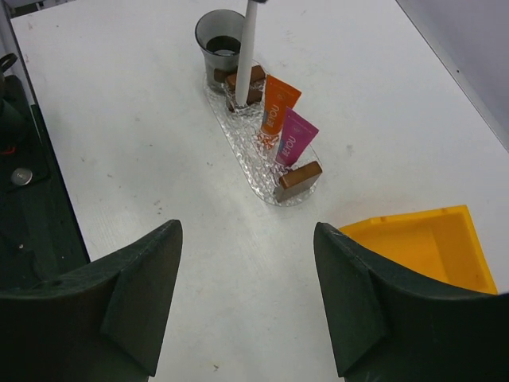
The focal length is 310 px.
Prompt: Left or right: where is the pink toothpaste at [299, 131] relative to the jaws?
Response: Right.

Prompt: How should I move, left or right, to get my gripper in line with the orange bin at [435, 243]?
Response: Right.

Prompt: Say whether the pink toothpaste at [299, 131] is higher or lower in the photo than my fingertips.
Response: Higher.

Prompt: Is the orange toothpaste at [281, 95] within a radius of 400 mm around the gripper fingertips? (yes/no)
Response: Yes.

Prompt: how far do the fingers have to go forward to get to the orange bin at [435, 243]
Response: ~0.167 m.

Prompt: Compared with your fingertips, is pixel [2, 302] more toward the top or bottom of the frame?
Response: Bottom.

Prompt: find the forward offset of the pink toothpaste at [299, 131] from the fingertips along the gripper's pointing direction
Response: ~0.209 m.

